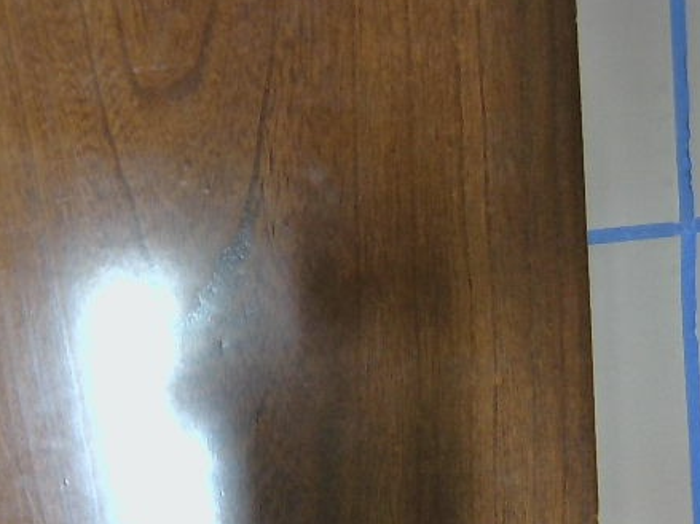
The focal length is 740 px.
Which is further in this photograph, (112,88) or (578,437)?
(578,437)

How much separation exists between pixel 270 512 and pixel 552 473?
0.113m

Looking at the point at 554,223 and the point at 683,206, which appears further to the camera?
the point at 683,206

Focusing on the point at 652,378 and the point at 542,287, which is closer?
the point at 542,287

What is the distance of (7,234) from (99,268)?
0.037 metres

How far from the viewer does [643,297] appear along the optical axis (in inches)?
20.28

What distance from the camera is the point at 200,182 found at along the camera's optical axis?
279mm

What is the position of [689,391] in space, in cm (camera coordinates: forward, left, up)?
(52.2, -23.4, -8.9)

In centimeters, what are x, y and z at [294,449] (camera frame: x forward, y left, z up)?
(29.0, 2.2, -7.5)

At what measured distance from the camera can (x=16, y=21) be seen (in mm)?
270

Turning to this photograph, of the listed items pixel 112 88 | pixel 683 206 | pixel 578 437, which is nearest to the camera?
pixel 112 88

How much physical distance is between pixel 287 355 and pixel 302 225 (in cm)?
5.1

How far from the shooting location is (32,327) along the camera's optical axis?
28.0 centimetres

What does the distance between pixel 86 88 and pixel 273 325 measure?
0.113 meters

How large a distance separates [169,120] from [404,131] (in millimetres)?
88

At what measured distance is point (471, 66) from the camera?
0.280 meters

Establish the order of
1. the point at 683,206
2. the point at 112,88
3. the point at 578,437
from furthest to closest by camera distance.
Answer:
the point at 683,206
the point at 578,437
the point at 112,88

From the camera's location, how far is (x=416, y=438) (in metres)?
0.292

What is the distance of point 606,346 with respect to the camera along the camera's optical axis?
1.694 feet

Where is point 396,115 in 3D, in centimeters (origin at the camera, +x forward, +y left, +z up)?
(28.0, -1.7, 5.5)

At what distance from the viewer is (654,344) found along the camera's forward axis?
51.8cm

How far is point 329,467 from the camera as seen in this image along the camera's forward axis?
29.2 centimetres

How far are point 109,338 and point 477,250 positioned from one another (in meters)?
0.146
